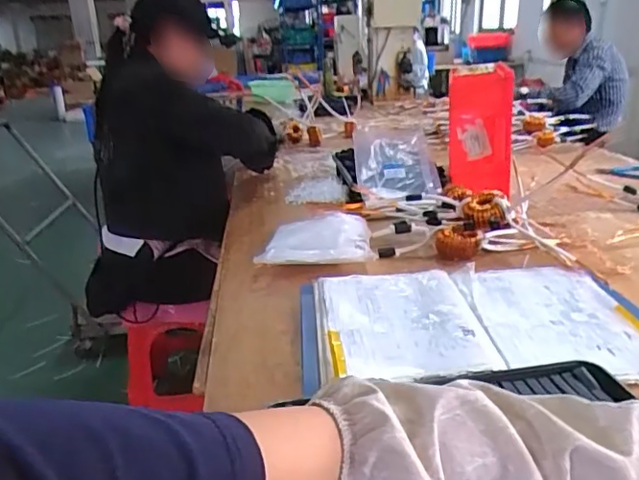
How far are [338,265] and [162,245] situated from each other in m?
0.667

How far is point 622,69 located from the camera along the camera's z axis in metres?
2.338

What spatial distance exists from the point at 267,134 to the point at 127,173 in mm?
373

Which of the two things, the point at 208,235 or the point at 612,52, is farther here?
the point at 612,52

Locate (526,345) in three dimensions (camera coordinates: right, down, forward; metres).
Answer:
(0.270, 0.137, 0.712)

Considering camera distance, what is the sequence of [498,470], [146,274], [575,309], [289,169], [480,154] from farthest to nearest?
[289,169], [146,274], [480,154], [575,309], [498,470]

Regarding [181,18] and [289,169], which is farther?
[289,169]

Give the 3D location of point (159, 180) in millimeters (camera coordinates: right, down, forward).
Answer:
(-406, -152, 1384)

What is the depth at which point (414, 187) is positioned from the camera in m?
1.307

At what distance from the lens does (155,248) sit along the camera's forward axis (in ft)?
4.775

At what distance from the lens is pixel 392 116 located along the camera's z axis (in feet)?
9.223

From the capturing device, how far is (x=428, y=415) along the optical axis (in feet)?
1.151

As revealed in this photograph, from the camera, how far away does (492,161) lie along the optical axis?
132.3 cm

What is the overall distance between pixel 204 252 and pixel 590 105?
1.761m

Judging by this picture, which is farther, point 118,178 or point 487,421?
point 118,178

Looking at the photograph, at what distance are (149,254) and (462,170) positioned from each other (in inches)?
34.43

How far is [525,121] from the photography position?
194.8 centimetres

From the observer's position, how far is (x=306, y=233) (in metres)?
1.061

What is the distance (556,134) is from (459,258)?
3.832 feet

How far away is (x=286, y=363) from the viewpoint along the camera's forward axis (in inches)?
28.54

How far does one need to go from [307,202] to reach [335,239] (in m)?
0.414

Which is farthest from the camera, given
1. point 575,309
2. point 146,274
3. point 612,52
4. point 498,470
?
point 612,52

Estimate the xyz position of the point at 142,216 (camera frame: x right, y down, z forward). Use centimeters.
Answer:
(-47.0, -6.2, 144.4)
